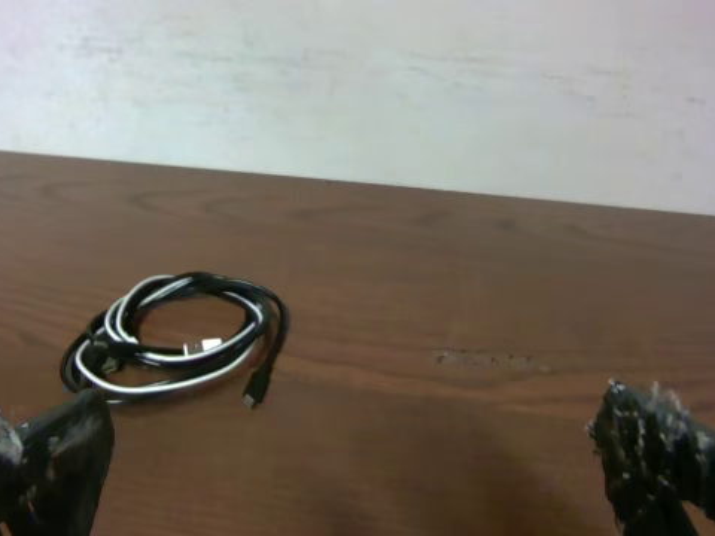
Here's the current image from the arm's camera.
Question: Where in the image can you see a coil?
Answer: column 178, row 338

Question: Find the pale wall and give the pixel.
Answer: column 349, row 90

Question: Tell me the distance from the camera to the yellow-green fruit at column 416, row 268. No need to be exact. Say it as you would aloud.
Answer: yellow-green fruit not visible

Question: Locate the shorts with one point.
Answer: not in this picture

